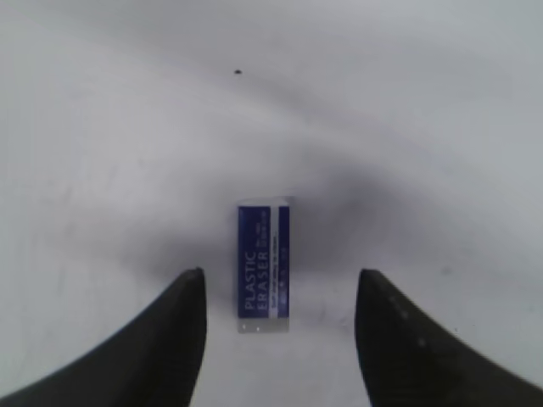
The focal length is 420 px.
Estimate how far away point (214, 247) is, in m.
0.16
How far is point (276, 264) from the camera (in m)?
0.15
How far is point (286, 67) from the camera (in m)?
0.16
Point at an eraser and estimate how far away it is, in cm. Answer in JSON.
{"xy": [265, 263], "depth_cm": 15.5}
